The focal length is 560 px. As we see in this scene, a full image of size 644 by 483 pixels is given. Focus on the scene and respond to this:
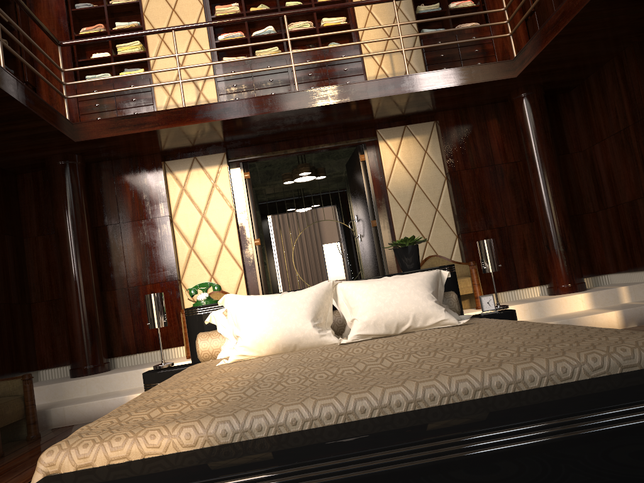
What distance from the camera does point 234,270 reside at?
17.4ft

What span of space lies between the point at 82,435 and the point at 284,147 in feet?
15.1

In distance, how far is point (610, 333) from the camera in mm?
1431

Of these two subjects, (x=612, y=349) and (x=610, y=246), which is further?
(x=610, y=246)

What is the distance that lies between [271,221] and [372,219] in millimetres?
2074

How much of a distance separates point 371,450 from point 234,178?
4804 millimetres

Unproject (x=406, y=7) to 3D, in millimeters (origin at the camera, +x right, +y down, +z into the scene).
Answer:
(858, -2371, 5659)

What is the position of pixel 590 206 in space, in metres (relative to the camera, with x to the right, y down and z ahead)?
(2.60, -0.34, 5.41)

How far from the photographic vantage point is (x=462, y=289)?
4.91m

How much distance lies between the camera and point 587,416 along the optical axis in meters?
0.95

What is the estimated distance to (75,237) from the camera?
4815 millimetres

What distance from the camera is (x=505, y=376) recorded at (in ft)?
3.93

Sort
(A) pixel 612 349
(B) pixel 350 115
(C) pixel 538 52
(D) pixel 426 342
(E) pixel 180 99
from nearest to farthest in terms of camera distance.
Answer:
1. (A) pixel 612 349
2. (D) pixel 426 342
3. (C) pixel 538 52
4. (B) pixel 350 115
5. (E) pixel 180 99

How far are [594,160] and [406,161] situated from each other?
69.2 inches

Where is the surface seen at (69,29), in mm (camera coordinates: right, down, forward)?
(-2662, -2238, 5880)

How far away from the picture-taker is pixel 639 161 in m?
4.62

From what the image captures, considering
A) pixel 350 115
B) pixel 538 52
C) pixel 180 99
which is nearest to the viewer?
pixel 538 52

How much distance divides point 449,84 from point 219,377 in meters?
3.77

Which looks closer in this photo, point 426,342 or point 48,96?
point 426,342

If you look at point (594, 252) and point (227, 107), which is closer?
point (227, 107)

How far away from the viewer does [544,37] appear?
14.0 ft

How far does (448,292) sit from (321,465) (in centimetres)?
214

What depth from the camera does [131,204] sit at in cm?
524
